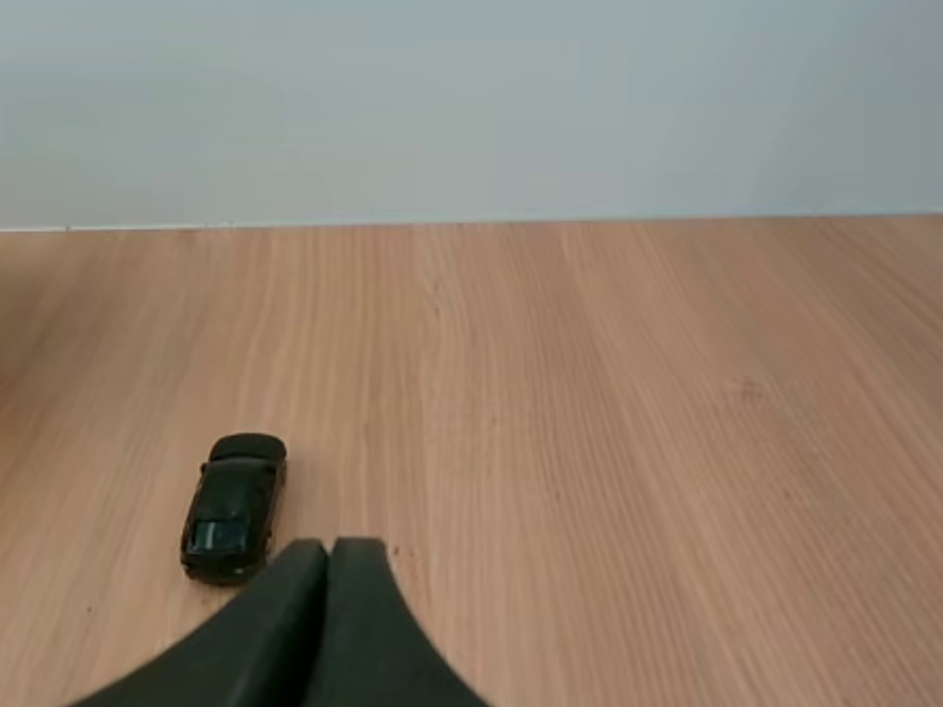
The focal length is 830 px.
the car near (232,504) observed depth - 27.2cm
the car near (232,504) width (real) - 2.7cm
